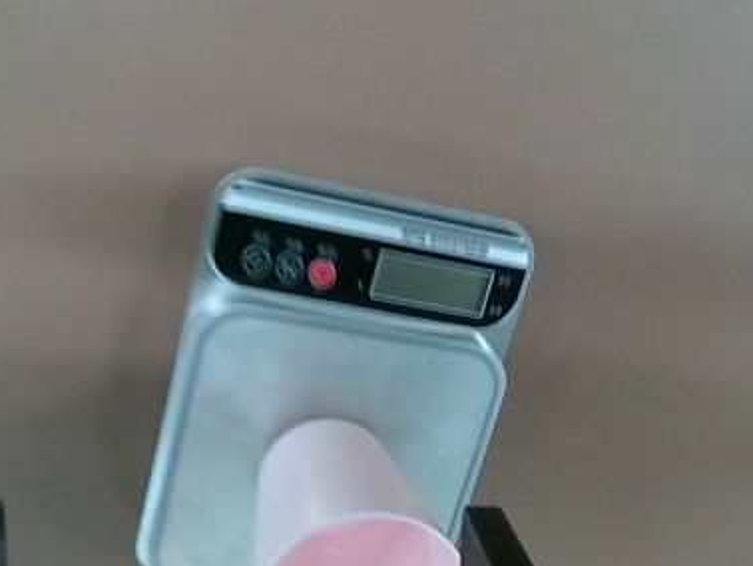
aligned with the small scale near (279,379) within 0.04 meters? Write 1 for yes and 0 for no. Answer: 1
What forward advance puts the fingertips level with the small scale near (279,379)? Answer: About 0.168 meters.
